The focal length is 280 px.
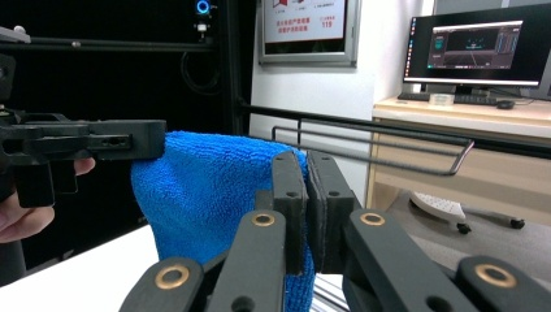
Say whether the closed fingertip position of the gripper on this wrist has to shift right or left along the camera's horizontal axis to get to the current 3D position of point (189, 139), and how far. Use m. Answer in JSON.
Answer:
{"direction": "left", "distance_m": 0.061}

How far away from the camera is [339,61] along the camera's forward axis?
1.43 meters

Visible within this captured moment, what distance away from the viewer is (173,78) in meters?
1.48

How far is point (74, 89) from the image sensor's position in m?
1.17

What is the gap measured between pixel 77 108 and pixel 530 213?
6.292 ft

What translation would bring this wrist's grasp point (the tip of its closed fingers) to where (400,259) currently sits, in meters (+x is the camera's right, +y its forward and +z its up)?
(0.013, -0.063, -0.012)

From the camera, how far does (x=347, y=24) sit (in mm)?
1363

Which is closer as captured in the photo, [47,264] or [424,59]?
[47,264]

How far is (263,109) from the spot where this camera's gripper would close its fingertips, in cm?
139.5

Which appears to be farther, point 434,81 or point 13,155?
point 434,81

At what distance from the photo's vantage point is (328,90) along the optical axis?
60.08 inches

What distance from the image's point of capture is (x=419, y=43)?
157.2 centimetres

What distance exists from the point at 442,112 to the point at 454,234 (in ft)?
2.60

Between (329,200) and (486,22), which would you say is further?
(486,22)

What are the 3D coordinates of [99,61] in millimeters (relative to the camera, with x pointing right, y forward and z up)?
(-756, 1207, 405)

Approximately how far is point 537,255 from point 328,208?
6.378ft

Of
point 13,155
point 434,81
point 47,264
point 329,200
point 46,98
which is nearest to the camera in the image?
point 329,200

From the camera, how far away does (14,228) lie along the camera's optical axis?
17.7 centimetres

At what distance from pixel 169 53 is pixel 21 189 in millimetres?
1434

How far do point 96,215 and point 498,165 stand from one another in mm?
1903

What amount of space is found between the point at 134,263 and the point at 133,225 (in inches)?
51.61

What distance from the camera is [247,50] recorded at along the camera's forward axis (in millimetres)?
1518

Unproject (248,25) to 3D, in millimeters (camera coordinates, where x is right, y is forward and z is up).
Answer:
(-137, 1474, 682)

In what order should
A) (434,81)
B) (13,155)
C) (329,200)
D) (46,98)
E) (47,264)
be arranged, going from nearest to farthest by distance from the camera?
1. (329,200)
2. (13,155)
3. (46,98)
4. (47,264)
5. (434,81)

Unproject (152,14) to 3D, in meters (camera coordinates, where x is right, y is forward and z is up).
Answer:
(-0.578, 1.325, 0.665)

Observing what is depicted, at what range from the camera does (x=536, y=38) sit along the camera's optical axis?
1257 mm

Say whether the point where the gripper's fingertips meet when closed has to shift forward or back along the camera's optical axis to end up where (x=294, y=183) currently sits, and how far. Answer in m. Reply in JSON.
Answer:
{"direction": "back", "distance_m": 0.038}
